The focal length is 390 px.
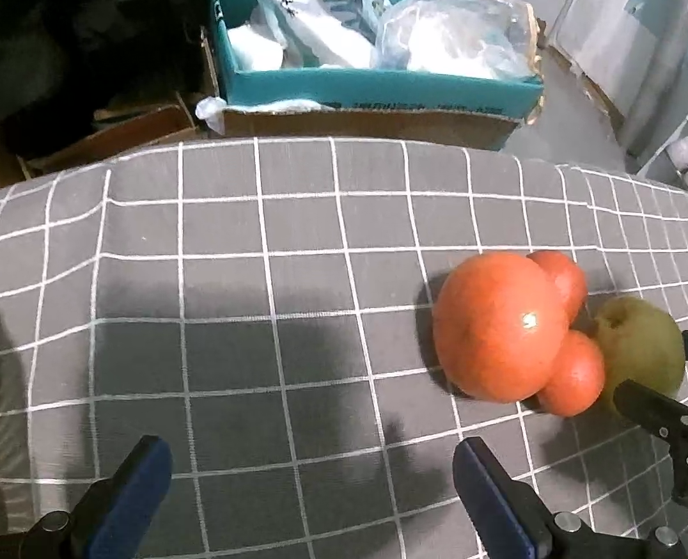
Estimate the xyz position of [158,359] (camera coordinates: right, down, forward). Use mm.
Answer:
(-76, 32, 146)

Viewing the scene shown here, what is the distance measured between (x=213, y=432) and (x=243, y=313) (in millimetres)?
55

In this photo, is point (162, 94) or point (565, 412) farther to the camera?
point (162, 94)

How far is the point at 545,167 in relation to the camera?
0.242 m

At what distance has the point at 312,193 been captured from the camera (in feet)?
0.668

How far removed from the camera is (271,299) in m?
0.178

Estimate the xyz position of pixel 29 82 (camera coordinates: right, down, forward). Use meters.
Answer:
(-0.329, -0.234, 0.283)

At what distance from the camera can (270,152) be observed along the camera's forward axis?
0.658 feet

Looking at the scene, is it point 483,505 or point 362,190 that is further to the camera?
point 362,190

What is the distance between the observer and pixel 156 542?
0.109 meters

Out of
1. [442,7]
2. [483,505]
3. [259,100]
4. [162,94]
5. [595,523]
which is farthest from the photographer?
[162,94]

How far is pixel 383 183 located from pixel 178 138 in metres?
0.415

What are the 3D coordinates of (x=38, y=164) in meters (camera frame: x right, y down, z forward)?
(-0.498, -0.216, 0.490)

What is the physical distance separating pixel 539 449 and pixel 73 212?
278mm

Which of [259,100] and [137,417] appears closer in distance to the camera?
[137,417]

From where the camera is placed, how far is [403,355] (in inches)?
7.28

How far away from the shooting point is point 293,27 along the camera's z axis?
0.344 meters

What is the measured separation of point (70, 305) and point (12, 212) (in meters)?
0.085

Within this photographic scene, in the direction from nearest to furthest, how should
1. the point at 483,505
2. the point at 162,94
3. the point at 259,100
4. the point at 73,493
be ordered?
the point at 483,505, the point at 73,493, the point at 259,100, the point at 162,94

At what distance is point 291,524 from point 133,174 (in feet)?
0.604

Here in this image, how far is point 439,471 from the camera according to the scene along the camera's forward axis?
0.163 meters

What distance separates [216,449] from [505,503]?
11.0 cm

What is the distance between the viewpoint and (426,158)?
21.9 cm
